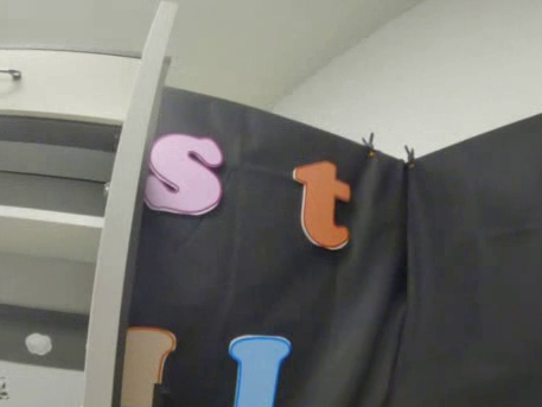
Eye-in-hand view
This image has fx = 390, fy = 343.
What's the camera's distance to pixel (456, 300) (inches)? No need to be exact.
32 in.
If I'm looking through this camera, how far away is pixel (371, 175) (inches)? No need to be exact.
The camera is 43 in from pixel (371, 175).
I want to know how far pixel (371, 175) is from pixel (456, 300). Use inches. No need to be exact.
Just about 18 in.
What depth would a depth sensor at the camera report for pixel (144, 109) (inches)? No need to be exact.
9 in, roughly.
Please report the distance between the lens and pixel (19, 335). Use inches. No need to be exact.
Depth: 22 in.
Estimate the distance from the camera to pixel (297, 30). Use inches. No need to be exact.
That's 66 in.
How far is pixel (416, 129) from me, looking through this camera (inches)? No need to be exact.
Pixel (416, 129) sits about 48 in away.
